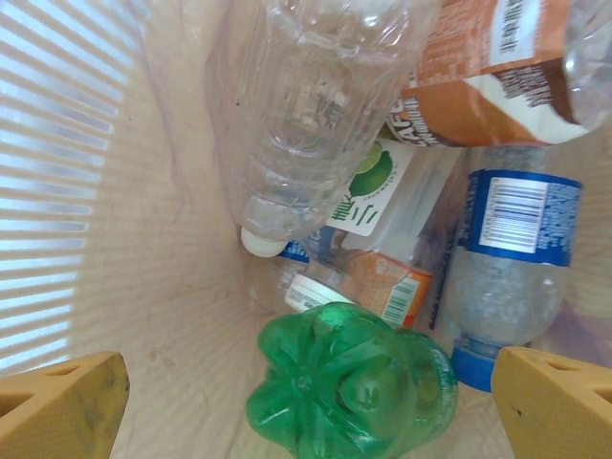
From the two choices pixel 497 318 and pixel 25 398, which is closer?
pixel 25 398

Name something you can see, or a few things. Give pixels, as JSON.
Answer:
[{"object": "bin", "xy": [105, 239]}]

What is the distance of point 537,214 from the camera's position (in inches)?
6.94

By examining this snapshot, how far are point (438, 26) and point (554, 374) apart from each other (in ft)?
0.408

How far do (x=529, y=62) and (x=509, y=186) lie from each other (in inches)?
2.86

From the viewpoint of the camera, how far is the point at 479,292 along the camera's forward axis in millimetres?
191

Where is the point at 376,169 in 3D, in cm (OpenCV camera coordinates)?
(4.2, -3.4, 21.4)

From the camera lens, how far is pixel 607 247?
207mm

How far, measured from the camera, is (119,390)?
0.092 metres

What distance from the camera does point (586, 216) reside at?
0.726ft

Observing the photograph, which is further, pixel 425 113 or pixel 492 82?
pixel 425 113

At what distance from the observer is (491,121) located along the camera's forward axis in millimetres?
142

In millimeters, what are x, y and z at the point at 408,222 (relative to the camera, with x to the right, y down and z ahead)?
(62, -4, 217)

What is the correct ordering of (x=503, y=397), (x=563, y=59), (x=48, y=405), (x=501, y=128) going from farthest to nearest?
(x=501, y=128) → (x=563, y=59) → (x=503, y=397) → (x=48, y=405)

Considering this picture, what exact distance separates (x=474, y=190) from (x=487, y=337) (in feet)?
0.243

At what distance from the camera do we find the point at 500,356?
9.0cm

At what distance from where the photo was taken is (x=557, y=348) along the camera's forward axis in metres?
0.220
